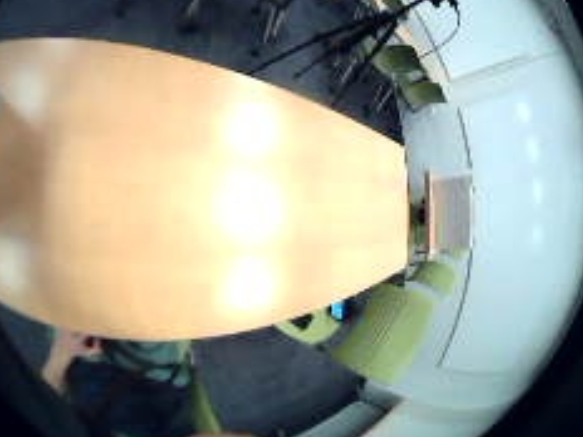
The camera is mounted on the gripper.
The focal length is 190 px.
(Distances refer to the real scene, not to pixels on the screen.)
Measured point to point, point 234,207 and point 375,277 are 476 mm apart.
The distance between the lens and point 375,277 is 551 mm.
Measured from the camera, point 234,207 is 285 mm away.
The range from the camera to point 237,189 is 286 mm.
